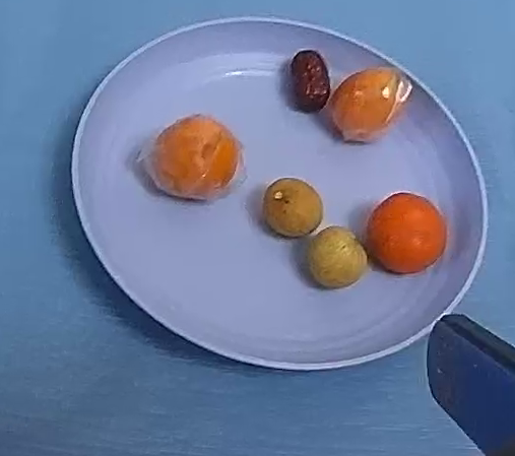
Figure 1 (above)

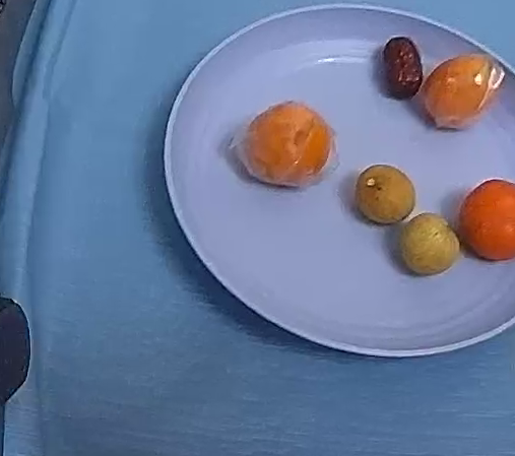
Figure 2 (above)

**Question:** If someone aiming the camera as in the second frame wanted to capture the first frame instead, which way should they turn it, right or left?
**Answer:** right

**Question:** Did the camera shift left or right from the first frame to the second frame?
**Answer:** left

